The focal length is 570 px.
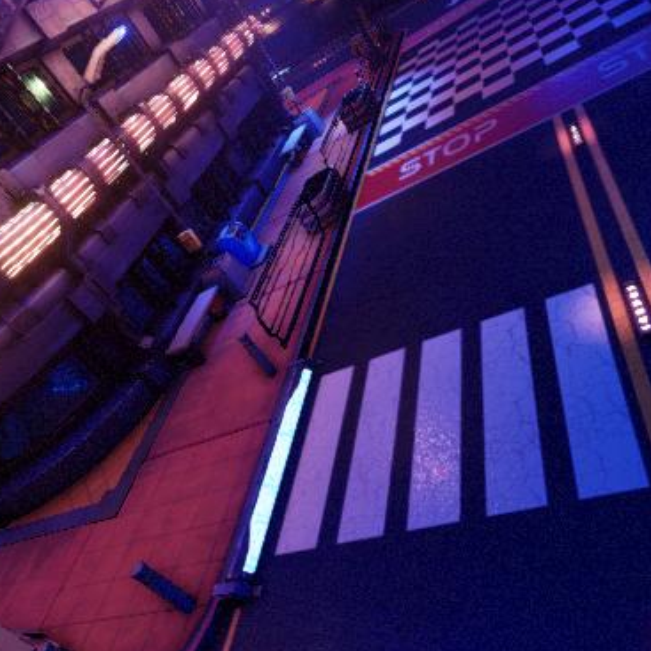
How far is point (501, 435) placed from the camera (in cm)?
718

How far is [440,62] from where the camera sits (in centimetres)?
2342

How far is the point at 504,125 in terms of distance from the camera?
1512 cm

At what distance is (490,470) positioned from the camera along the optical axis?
6.83 meters

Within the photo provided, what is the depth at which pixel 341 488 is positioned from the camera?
8021 millimetres

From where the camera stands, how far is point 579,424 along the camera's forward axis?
665 centimetres

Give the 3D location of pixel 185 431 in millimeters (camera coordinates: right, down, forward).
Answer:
(-2851, 2242, 11512)

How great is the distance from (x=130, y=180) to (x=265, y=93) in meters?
10.8

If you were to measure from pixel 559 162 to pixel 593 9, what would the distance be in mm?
9166

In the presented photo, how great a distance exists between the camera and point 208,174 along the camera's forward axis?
782 inches

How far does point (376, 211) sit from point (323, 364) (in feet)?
19.5

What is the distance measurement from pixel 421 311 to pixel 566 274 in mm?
2586

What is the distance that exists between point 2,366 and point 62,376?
1470mm

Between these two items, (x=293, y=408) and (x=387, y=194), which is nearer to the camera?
(x=293, y=408)

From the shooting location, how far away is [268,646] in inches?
258

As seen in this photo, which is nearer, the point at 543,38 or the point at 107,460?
the point at 107,460

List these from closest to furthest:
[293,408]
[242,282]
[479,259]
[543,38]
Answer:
[293,408] < [479,259] < [242,282] < [543,38]

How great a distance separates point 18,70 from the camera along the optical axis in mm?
14419

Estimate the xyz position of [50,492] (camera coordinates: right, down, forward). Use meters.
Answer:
(-6.08, 3.76, 12.39)

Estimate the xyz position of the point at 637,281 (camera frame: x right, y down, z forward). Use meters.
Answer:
(4.43, -0.58, 8.05)

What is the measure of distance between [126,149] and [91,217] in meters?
1.90

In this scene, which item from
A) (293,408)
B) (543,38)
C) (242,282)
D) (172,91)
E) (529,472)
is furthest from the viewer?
(543,38)

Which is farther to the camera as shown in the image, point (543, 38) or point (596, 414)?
point (543, 38)
